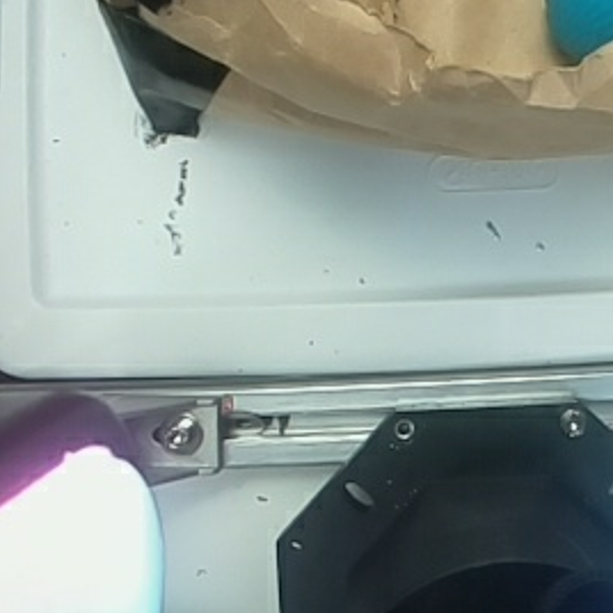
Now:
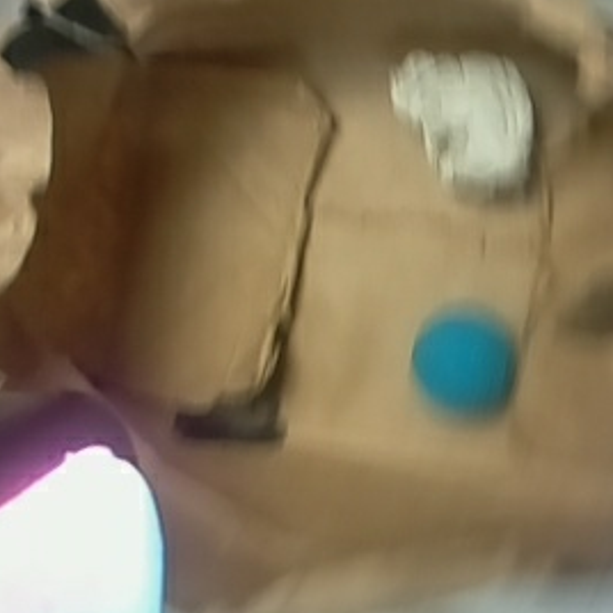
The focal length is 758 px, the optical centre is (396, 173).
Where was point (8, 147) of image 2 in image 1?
out of view
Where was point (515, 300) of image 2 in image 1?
out of view
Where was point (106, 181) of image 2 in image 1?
out of view
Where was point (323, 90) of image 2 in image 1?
out of view
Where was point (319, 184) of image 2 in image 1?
out of view
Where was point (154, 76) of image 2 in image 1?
out of view
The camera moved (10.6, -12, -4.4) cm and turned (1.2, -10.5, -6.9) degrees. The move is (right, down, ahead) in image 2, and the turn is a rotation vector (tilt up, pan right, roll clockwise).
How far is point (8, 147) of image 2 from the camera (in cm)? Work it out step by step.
Match in image 1: out of view, so can't triangulate
Estimated depth: about 24.2 cm
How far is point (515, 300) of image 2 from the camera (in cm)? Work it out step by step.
Match in image 1: out of view, so can't triangulate
Estimated depth: about 31.3 cm
